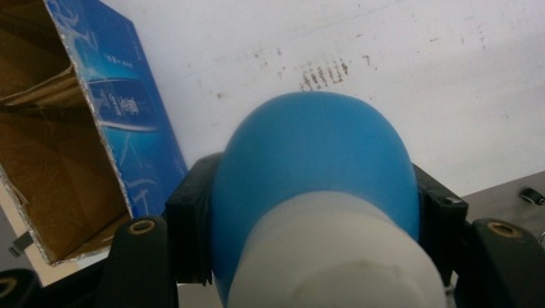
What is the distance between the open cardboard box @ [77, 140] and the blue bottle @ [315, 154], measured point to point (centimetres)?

36 centimetres

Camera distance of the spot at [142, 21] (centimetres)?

38 centimetres

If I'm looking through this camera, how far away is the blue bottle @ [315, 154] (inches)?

3 inches

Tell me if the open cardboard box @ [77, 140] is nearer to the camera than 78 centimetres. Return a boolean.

True

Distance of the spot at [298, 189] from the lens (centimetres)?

7 centimetres

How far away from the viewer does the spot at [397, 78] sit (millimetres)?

396 millimetres

